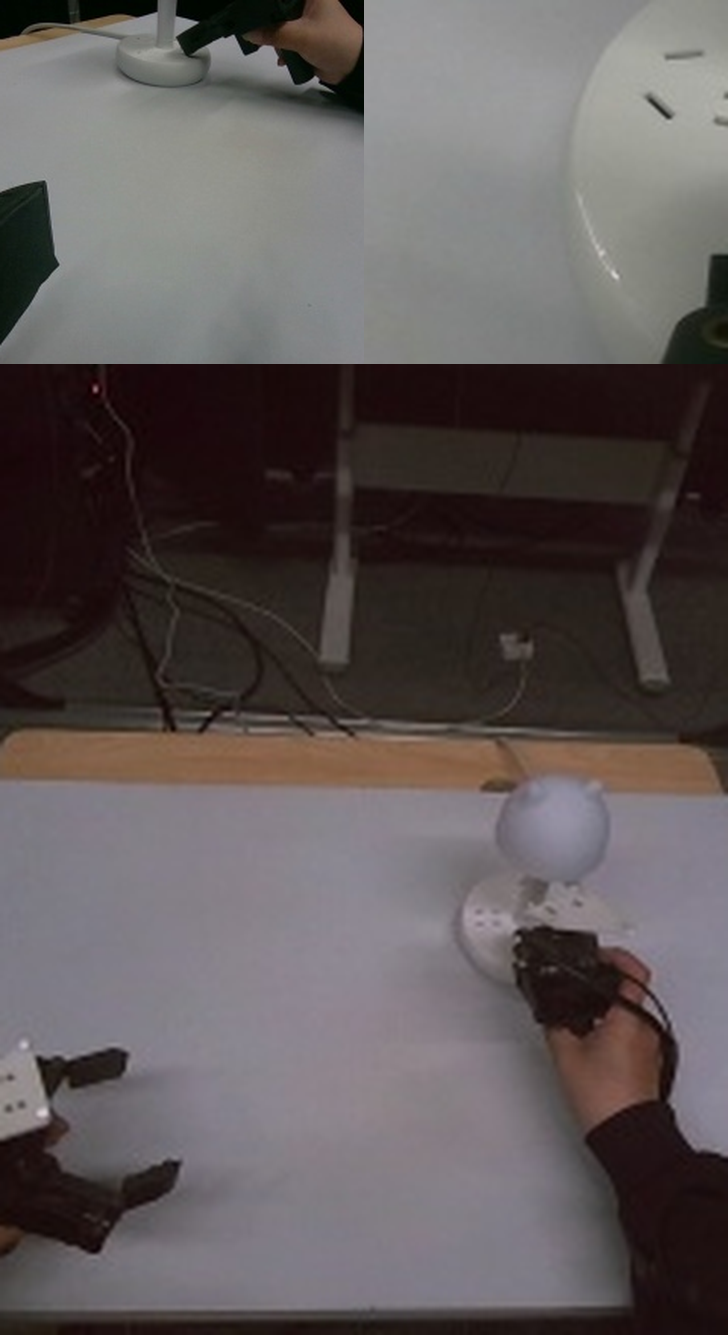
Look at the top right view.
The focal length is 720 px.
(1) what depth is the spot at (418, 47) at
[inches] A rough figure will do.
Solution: About 7 in.
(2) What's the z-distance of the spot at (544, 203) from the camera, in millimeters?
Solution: Somewhere near 159 mm.
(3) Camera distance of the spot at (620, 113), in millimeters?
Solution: Roughly 132 mm.
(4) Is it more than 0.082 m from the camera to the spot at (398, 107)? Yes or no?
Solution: Yes
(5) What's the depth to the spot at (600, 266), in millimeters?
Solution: Approximately 117 mm.
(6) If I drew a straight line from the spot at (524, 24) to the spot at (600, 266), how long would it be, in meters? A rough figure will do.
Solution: Just about 0.09 m.
